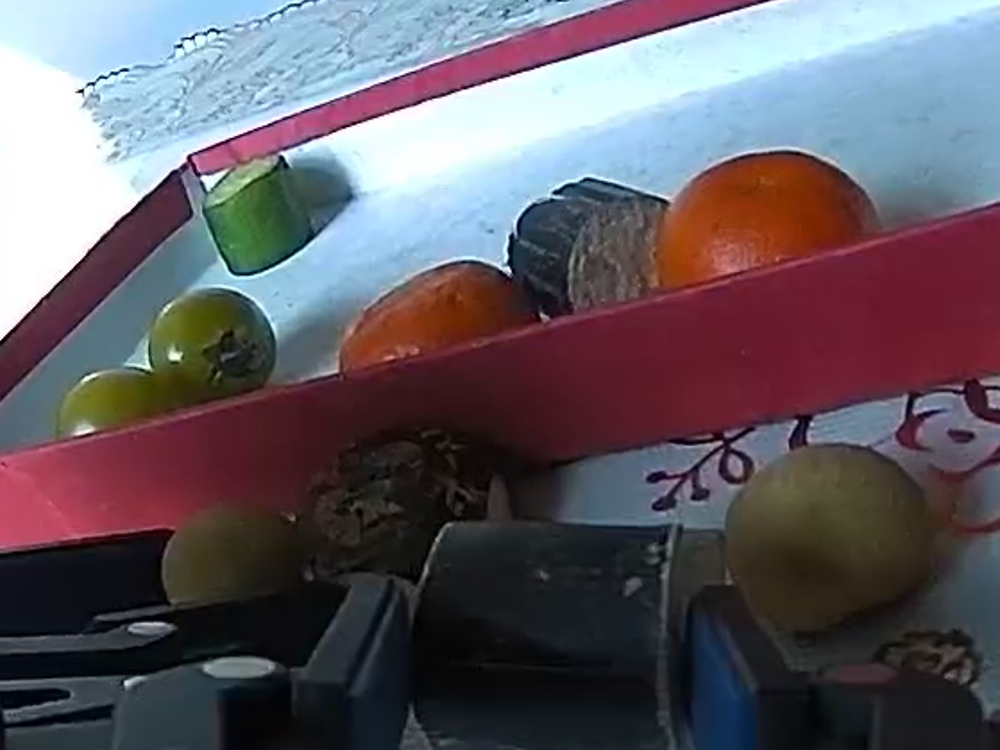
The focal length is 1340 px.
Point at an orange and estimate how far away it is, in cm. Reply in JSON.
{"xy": [737, 215], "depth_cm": 24.6}
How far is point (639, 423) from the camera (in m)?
0.249
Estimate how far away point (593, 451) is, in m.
0.257
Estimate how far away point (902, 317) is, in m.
0.223
